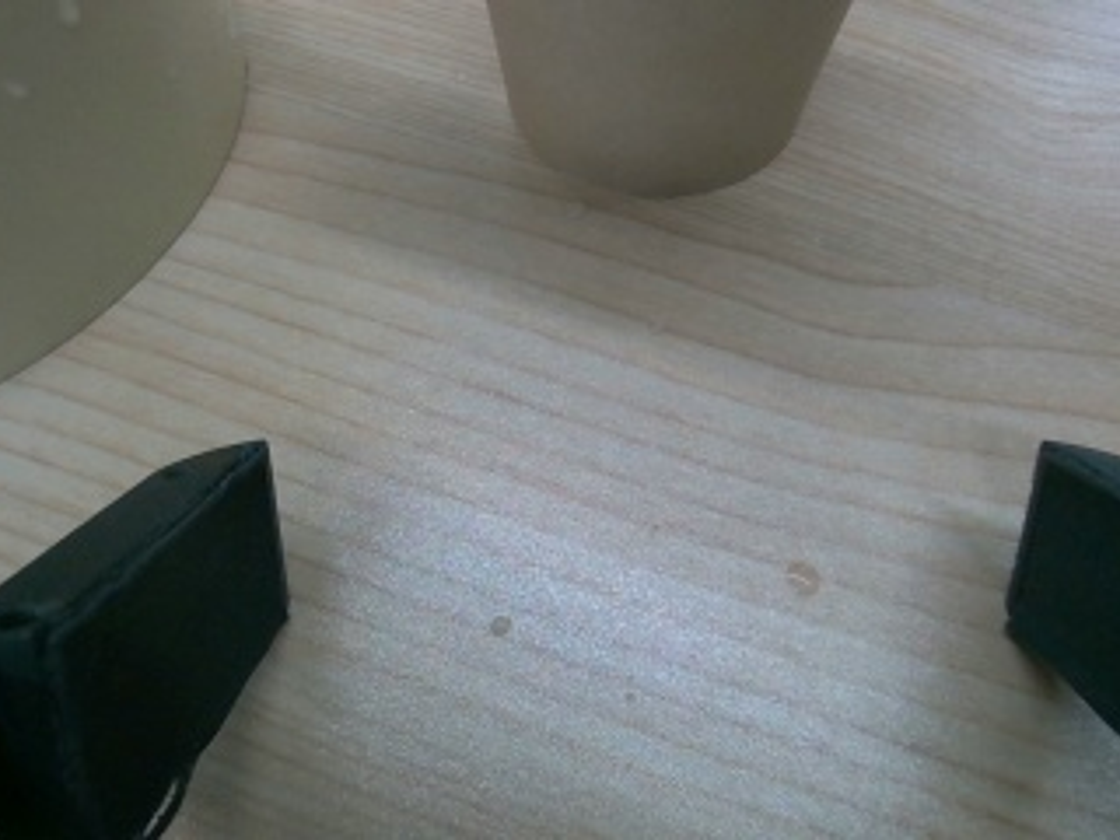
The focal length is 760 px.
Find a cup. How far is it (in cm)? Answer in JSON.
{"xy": [663, 89], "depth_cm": 10.5}
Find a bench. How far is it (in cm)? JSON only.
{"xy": [680, 404], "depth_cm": 10.9}
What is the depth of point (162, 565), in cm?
6.4
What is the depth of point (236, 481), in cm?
7.5
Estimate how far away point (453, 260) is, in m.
0.121
